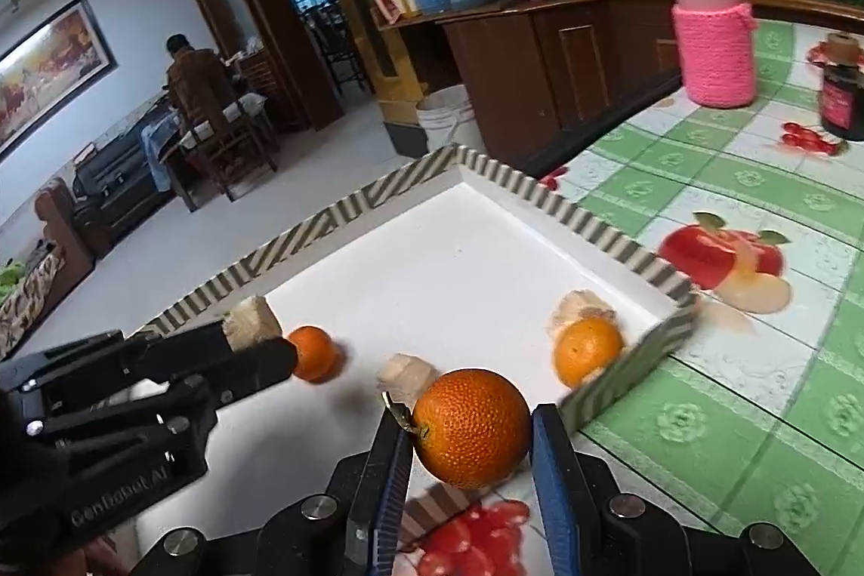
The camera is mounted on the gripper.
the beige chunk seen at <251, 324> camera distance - 174 mm
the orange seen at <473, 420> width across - 28 mm
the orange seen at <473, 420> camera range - 109 mm
